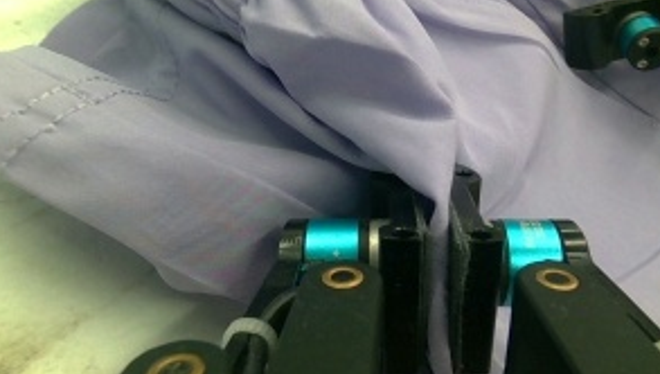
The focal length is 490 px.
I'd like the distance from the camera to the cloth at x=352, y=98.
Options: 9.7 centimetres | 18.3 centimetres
9.7 centimetres
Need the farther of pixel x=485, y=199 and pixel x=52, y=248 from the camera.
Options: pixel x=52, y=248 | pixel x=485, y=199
pixel x=485, y=199
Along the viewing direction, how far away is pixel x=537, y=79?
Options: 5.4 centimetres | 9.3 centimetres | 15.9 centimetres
15.9 centimetres
